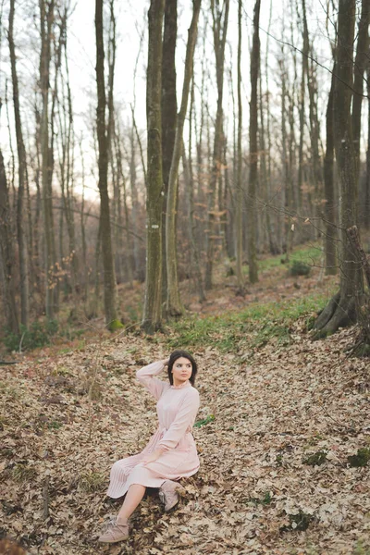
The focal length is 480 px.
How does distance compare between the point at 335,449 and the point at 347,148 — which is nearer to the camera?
the point at 335,449

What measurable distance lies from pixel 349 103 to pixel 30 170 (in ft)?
69.7

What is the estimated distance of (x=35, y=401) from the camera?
725 cm

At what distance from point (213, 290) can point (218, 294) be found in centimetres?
146

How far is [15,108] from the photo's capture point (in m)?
16.7

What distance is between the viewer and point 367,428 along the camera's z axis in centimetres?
572

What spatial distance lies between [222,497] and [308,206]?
20.0 meters

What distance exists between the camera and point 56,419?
6.94 m

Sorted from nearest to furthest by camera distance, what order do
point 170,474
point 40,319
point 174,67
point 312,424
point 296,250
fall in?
point 170,474, point 312,424, point 174,67, point 40,319, point 296,250

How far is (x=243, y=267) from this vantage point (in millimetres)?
24391

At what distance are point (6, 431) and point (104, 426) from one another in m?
1.47

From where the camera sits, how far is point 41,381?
8258 millimetres

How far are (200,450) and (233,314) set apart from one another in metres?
7.21

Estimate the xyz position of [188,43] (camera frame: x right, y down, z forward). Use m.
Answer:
(0.09, -6.45, 13.16)

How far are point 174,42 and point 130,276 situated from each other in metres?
16.6

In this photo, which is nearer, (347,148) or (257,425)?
(257,425)

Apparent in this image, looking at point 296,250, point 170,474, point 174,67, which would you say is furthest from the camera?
point 296,250

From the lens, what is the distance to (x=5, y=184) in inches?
613

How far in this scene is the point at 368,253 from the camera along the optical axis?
1005 cm

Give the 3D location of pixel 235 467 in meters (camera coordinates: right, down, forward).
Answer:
(0.59, 2.22, 5.57)

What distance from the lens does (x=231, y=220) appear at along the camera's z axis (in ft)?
114

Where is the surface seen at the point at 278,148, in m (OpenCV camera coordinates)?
(7.19, -9.88, 36.47)

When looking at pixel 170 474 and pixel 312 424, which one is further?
pixel 312 424
